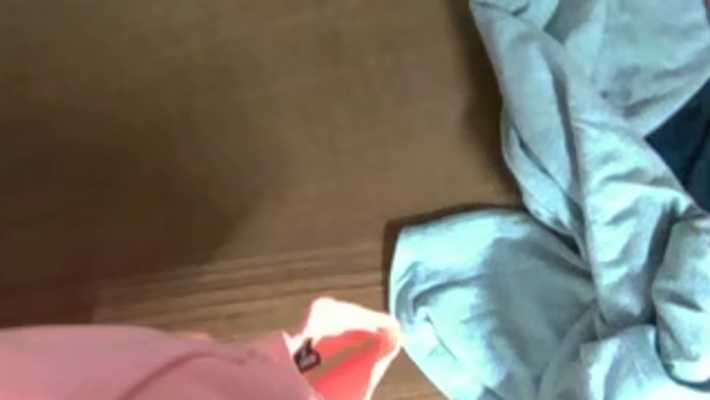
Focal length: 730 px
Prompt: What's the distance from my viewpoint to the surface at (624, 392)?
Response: The surface at (624, 392) appears at a camera distance of 36.1 centimetres.

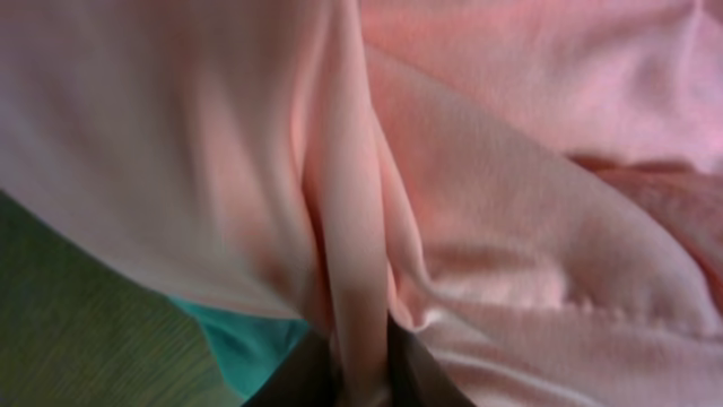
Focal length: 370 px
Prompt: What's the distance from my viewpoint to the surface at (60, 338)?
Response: The surface at (60, 338) appears at a camera distance of 16.1 centimetres.

